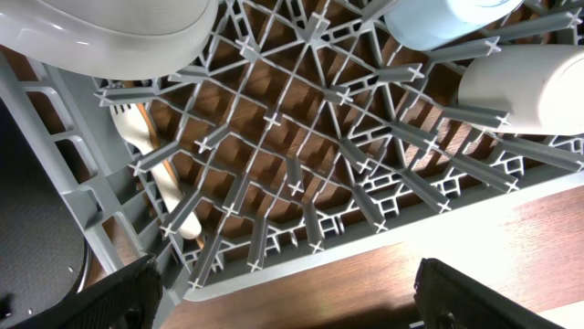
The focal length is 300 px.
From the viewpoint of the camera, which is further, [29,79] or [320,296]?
[320,296]

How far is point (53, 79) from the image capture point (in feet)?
0.744

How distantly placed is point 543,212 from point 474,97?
0.648 feet

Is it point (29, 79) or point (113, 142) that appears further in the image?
point (113, 142)

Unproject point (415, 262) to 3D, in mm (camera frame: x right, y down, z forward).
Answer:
(153, 119, 356)

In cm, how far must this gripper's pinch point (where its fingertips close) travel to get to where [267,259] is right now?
23.7

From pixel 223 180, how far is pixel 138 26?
18.3cm

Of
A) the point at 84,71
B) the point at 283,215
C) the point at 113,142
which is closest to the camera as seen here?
the point at 84,71

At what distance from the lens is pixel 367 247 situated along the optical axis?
0.310 meters

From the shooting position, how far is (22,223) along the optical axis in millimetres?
322

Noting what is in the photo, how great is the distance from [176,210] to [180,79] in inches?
4.27

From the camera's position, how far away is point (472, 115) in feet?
0.788

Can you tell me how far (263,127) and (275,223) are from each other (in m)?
0.105

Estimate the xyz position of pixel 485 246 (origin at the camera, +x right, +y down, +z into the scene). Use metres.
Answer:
(0.235, 0.098, 0.350)

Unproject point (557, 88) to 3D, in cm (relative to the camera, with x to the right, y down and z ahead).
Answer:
(17.6, -5.0, 19.3)

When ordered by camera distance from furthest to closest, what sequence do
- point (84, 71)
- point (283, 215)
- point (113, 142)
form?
point (283, 215) > point (113, 142) > point (84, 71)

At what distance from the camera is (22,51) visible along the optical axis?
0.135 metres

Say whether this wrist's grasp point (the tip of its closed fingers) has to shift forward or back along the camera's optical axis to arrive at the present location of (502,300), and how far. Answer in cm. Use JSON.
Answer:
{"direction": "back", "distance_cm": 3.0}

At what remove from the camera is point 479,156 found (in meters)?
0.310

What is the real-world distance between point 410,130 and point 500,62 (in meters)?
0.083

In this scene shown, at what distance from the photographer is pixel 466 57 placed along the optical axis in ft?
0.749

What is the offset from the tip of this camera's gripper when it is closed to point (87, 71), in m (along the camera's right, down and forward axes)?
(-0.105, -0.083, 0.058)

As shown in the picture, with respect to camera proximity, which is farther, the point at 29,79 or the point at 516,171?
the point at 516,171

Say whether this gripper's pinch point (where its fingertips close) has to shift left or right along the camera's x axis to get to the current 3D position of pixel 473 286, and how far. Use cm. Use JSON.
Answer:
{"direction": "right", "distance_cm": 4.5}

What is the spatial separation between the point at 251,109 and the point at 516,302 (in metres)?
0.406

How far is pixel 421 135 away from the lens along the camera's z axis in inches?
9.61

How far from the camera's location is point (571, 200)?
333 millimetres
